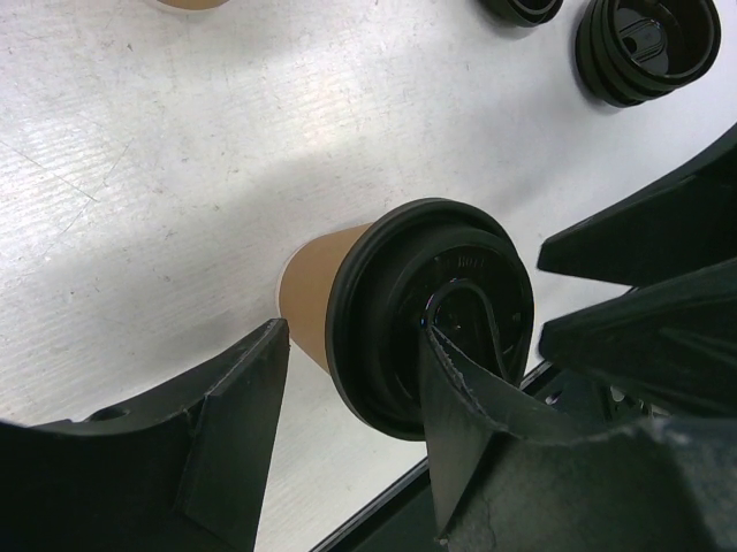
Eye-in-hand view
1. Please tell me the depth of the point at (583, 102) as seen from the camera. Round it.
35 centimeters
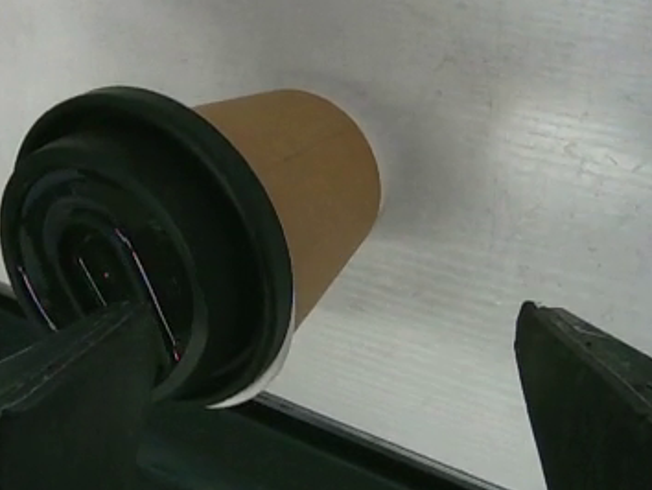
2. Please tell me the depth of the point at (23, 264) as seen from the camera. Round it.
19 centimeters
